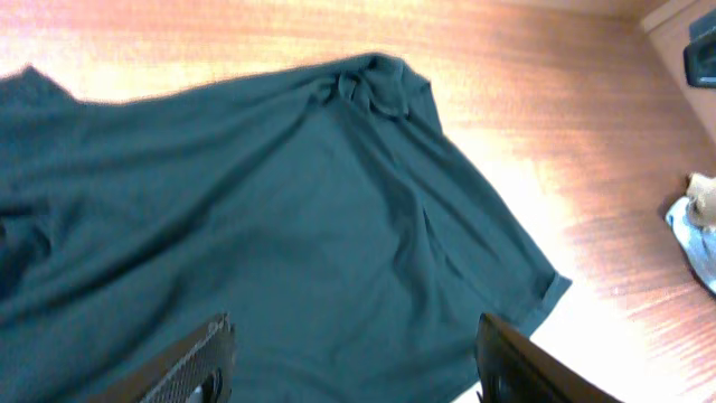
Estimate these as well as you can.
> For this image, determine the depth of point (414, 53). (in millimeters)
493 millimeters.
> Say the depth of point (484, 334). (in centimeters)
9 centimeters.
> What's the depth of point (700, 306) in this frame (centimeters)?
50 centimeters.
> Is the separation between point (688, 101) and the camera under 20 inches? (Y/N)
N.
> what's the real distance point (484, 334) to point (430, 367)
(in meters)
0.28 meters.
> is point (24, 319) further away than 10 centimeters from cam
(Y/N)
Y.
